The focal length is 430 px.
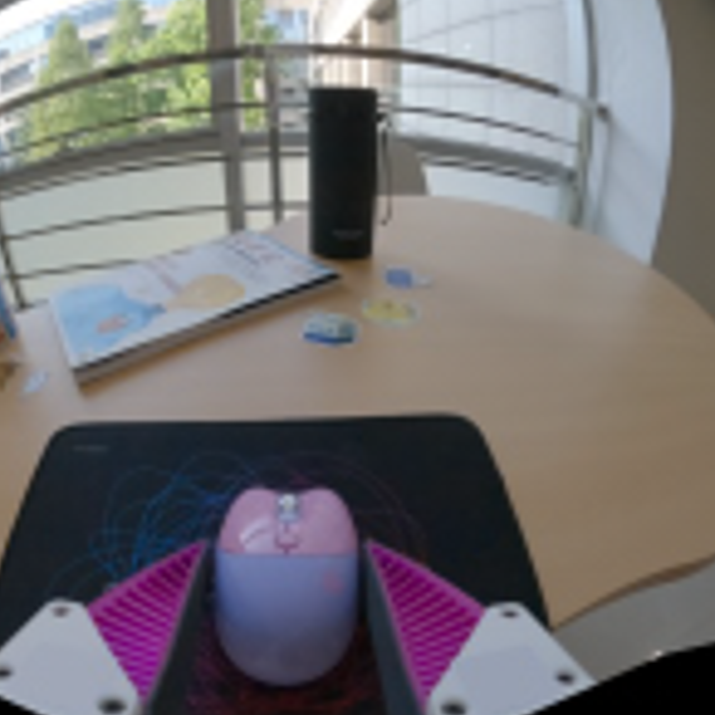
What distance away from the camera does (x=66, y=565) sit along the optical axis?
0.17m

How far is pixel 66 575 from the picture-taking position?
16.4cm

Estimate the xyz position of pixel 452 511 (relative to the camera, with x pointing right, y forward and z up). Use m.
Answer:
(0.057, 0.230, -0.086)

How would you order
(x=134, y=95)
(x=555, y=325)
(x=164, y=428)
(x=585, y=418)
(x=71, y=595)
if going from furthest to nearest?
(x=134, y=95), (x=555, y=325), (x=585, y=418), (x=164, y=428), (x=71, y=595)

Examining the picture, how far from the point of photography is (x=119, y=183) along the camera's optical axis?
4.704ft

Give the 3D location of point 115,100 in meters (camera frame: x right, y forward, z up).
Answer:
(-0.884, 1.252, 1.047)

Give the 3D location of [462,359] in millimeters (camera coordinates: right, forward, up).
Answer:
(91, 359, -1)

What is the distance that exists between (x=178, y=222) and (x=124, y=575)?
1.67m

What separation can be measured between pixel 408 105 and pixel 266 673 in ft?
5.95

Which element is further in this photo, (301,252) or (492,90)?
(492,90)

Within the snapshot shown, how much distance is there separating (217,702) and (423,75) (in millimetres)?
1872

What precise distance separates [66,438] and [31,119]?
1.81 metres

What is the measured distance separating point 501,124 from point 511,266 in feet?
4.46

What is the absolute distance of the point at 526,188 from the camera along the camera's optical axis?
1797 mm

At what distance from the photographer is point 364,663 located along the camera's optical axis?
155mm

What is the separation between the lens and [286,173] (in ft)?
4.90

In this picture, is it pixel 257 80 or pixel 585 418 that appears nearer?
pixel 585 418

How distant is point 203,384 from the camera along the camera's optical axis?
307mm

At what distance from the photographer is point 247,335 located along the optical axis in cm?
36.5

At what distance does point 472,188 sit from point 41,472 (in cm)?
194.7

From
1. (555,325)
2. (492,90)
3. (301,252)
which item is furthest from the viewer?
(492,90)

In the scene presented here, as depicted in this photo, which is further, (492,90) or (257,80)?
(492,90)

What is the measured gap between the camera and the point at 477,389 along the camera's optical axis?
1.077 ft
